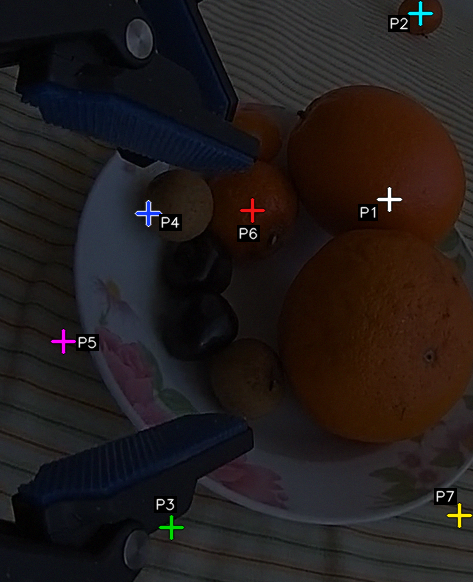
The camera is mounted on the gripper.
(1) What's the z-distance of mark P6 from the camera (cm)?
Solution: roughly 19.9 centimetres
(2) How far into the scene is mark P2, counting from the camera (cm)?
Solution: roughly 38.9 centimetres
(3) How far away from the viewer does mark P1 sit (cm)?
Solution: roughly 19.0 centimetres
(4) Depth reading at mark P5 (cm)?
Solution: roughly 18.7 centimetres
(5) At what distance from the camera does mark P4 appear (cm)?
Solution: roughly 19.2 centimetres
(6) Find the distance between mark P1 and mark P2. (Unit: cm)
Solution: roughly 29.2 centimetres
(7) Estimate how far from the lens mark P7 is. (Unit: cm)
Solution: roughly 20.4 centimetres
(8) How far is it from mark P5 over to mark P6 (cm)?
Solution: roughly 8.3 centimetres
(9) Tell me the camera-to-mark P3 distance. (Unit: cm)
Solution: roughly 16.9 centimetres
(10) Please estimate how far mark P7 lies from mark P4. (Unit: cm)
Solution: roughly 17.5 centimetres
